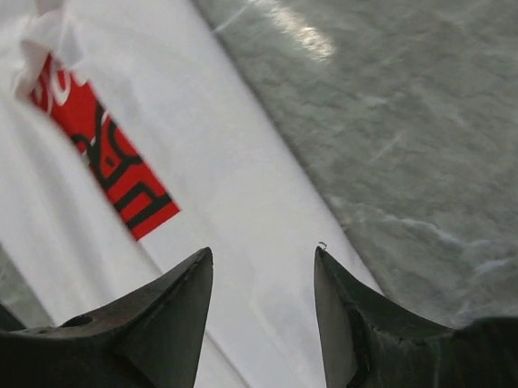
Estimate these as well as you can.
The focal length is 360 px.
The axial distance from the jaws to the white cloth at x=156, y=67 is 15.5 cm.
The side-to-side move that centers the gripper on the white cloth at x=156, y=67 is 7.8 cm left.
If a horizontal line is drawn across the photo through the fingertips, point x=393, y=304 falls below it.
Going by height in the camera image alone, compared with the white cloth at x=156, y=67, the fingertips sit lower.
